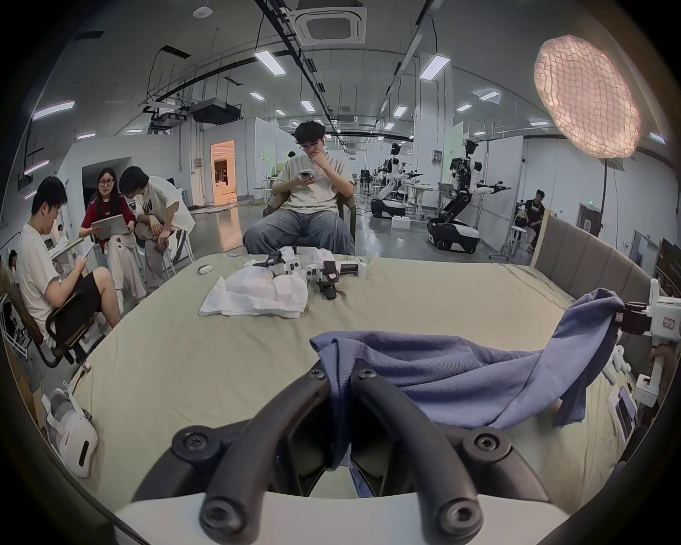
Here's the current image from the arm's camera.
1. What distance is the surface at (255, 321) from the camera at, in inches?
About 19.9 in.
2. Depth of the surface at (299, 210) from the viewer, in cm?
About 123.0 cm.
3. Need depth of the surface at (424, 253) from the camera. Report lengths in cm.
About 234.1 cm.
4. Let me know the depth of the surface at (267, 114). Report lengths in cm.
About 549.3 cm.
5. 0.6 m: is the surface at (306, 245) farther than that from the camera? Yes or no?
Yes.
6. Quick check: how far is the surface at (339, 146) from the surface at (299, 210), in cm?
About 635.5 cm.
